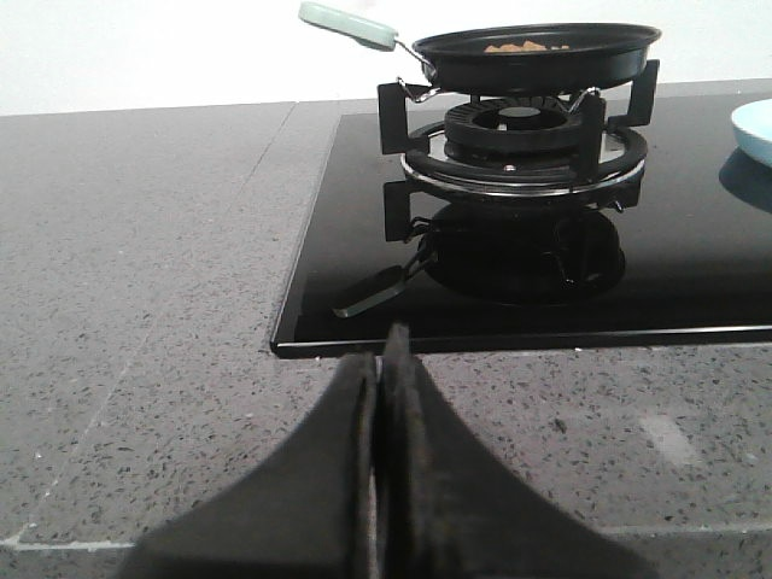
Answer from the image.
Q: Self-check: in my camera frame, up or down to aim at the black frying pan at pixel (604,57)?
1) up
2) down
A: 1)
Q: Am I, at my fingertips, closer than 600 mm to the pale-green handle?
1) No
2) Yes
A: 2)
Q: Given the gripper's current pointing direction, how far ahead of the fingertips is the black frying pan at pixel (604,57)?
1) 159 mm
2) 96 mm
3) 262 mm
4) 58 mm
A: 3)
